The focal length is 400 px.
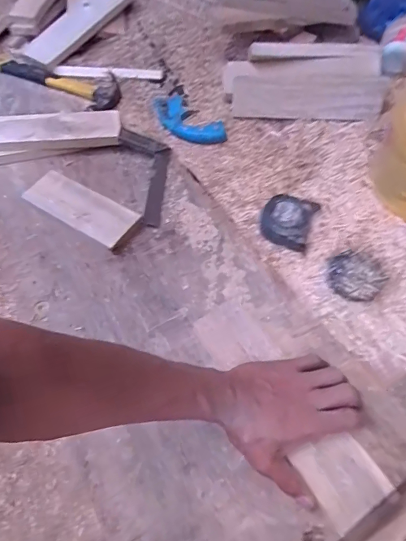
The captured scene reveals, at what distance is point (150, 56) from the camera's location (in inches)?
35.08

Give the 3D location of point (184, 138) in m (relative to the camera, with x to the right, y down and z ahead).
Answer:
(-0.035, -0.252, 0.767)

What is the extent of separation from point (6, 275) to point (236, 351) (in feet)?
1.192

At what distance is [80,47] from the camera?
91.3 centimetres

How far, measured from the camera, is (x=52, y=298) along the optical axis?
591 mm

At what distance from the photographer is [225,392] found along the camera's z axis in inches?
16.34

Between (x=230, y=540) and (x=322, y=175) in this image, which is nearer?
(x=230, y=540)

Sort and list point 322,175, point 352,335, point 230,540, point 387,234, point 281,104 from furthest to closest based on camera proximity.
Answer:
point 281,104, point 322,175, point 387,234, point 352,335, point 230,540

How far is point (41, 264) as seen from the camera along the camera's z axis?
0.625m

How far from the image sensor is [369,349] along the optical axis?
1.802ft

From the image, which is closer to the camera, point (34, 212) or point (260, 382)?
point (260, 382)

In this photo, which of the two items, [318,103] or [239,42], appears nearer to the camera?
[318,103]

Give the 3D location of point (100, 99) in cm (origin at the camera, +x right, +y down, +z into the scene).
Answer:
(-20.5, -34.1, 80.2)

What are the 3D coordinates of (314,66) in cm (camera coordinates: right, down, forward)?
(21.0, -38.5, 75.8)

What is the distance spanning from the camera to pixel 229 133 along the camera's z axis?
77.2 centimetres

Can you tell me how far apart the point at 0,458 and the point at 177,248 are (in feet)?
3.134

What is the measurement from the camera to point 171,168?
72.4 centimetres

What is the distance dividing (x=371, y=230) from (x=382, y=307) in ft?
0.408

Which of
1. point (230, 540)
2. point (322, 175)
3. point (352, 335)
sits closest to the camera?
point (230, 540)

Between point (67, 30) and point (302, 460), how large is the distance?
3.159 ft

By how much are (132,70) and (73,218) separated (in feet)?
1.372

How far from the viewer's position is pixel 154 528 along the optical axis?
434mm

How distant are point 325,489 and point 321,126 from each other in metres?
0.592
